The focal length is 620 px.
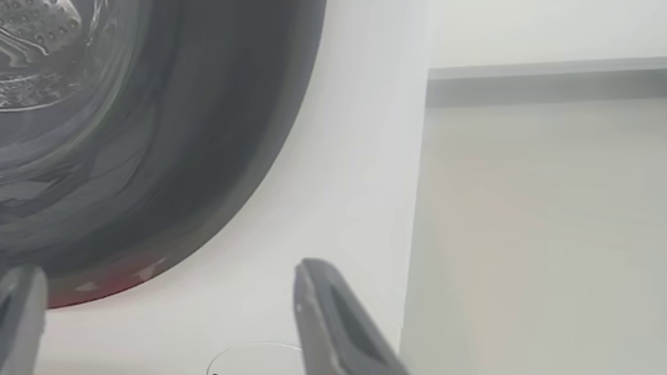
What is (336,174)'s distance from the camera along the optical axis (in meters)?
0.401

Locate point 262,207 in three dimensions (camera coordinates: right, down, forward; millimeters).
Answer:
(-46, 13, 411)

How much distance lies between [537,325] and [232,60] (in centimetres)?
48.7

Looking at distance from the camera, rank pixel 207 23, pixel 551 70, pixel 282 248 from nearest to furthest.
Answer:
pixel 207 23 < pixel 282 248 < pixel 551 70

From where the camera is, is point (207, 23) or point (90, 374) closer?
point (207, 23)

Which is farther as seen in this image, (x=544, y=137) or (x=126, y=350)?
(x=544, y=137)

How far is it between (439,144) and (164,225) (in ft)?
2.109

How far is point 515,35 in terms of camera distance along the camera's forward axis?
1.003 meters

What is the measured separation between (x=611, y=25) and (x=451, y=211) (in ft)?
1.283

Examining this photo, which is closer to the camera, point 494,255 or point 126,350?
point 126,350

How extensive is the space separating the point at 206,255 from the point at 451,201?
47.8cm

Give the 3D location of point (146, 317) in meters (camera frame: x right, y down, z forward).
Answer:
(-0.149, 0.106, 0.479)

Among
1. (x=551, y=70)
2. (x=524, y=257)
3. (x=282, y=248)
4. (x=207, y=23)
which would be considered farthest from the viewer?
(x=551, y=70)

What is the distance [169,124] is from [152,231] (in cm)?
7.7

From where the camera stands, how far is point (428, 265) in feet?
2.479

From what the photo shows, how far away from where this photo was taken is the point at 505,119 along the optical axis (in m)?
1.004

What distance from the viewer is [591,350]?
2.139 ft

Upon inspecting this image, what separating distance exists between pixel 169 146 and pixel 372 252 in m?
0.171

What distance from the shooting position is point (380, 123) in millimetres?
380

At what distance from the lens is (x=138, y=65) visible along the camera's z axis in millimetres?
323

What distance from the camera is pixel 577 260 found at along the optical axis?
0.755 metres

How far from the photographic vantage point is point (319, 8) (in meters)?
0.296

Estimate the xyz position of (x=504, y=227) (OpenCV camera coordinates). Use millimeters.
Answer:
(194, 50, 806)
